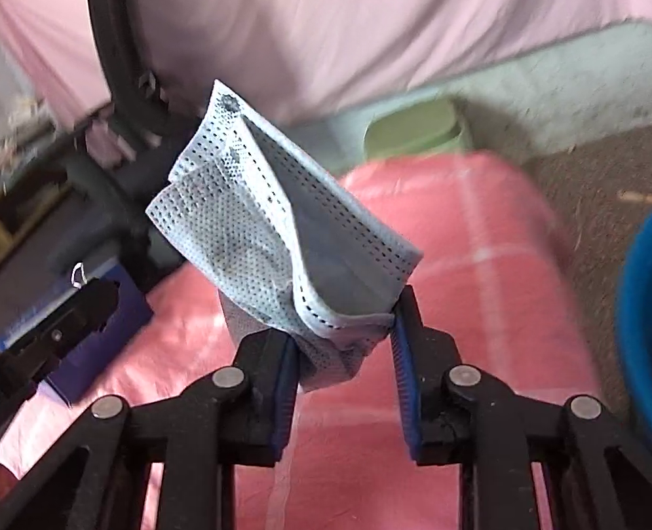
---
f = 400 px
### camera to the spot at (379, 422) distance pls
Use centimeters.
Roughly 17.7 centimetres.

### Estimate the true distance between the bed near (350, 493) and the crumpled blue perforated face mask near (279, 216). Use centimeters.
Roughly 13.2 centimetres.

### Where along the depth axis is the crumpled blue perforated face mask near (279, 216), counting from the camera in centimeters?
Roughly 8.9 centimetres.

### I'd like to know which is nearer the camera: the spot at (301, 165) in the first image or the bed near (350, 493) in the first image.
The spot at (301, 165) in the first image.

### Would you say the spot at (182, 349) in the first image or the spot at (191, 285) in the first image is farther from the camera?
The spot at (191, 285) in the first image.

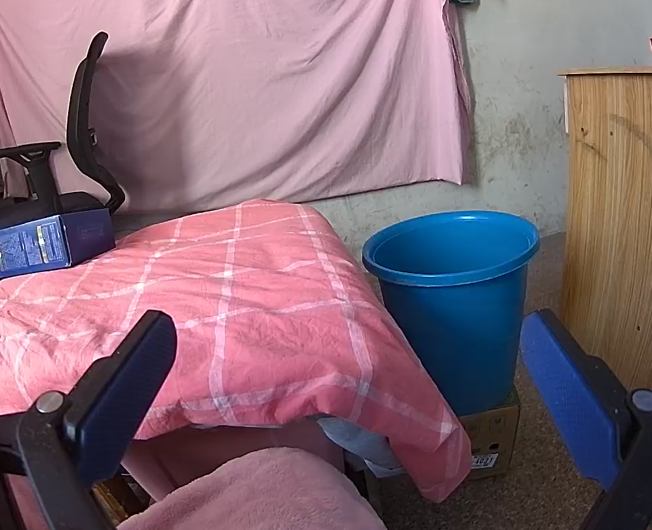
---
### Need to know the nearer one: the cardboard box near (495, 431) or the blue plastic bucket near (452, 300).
The blue plastic bucket.

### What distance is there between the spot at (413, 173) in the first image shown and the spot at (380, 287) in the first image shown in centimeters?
Roughly 24.2 centimetres.

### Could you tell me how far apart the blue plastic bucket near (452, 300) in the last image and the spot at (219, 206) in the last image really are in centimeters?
Roughly 106.7 centimetres.

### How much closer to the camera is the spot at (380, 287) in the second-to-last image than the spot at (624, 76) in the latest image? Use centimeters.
42.2 centimetres.

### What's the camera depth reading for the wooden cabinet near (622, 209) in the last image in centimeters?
Roughly 62.5 centimetres.

